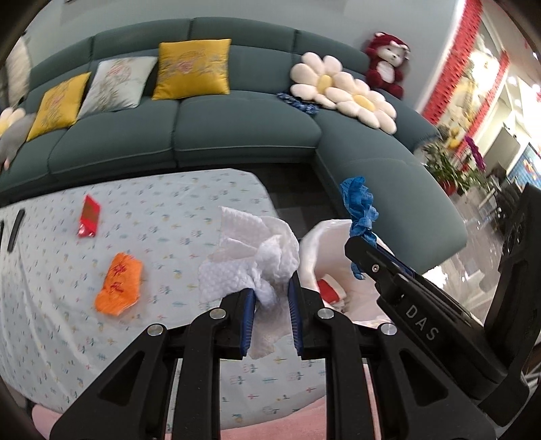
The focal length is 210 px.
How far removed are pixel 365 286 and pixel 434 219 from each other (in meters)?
0.515

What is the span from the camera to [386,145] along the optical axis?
97.7cm

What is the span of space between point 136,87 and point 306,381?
1.336m

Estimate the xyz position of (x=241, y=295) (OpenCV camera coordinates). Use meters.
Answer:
(-0.013, 0.035, 0.091)

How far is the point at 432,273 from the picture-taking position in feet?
3.647

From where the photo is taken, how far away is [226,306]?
0.085 meters

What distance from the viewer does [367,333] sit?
0.068 metres

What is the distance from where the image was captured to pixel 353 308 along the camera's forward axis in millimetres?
510

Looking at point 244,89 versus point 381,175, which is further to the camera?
point 244,89

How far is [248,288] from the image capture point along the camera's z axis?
0.099m

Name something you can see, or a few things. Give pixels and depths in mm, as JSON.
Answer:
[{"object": "sofa", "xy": [209, 125], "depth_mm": 800}, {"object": "table", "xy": [142, 210], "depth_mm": 414}]

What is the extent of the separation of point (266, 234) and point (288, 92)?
1.387m

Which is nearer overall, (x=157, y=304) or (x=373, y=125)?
(x=157, y=304)

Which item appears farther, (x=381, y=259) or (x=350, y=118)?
(x=350, y=118)

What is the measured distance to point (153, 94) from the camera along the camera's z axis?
2.864 feet

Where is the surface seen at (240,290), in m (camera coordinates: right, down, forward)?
(-0.016, 0.035, 0.101)

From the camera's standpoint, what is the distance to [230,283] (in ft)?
0.344

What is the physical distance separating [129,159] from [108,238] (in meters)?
0.535
